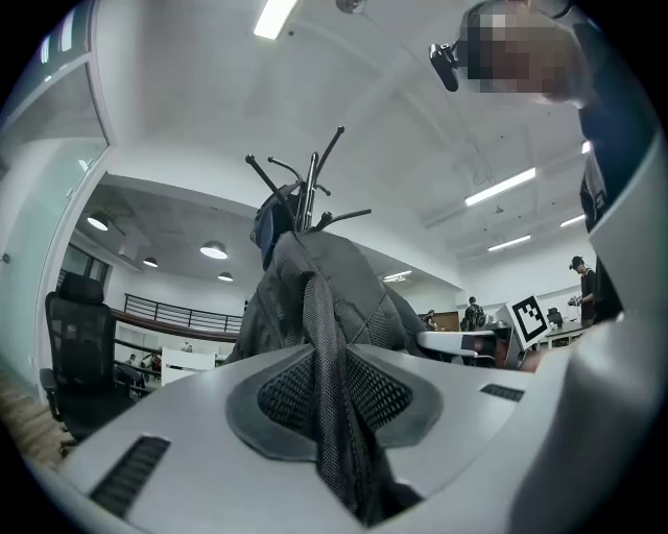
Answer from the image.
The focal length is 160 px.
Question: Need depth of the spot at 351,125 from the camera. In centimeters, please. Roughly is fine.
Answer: 178 centimeters

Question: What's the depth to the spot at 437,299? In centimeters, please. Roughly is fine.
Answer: 497 centimeters

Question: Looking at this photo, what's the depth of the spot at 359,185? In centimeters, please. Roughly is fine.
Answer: 239 centimeters

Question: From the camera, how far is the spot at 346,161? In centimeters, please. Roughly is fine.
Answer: 231 centimeters

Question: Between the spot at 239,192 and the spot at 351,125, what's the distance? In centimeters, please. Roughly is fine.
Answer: 179 centimeters

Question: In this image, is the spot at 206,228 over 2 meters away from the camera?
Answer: yes

